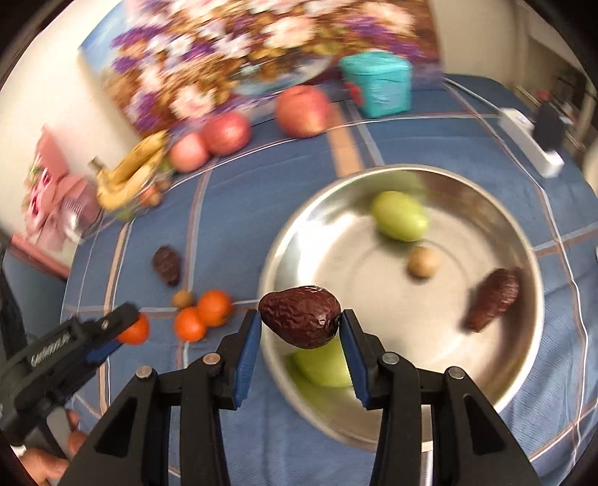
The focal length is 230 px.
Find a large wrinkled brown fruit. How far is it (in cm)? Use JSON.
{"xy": [304, 316], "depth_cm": 10.9}
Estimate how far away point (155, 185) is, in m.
0.33
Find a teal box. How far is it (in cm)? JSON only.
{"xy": [376, 76], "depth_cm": 20.6}
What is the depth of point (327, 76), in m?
0.28
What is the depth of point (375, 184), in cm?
19.5
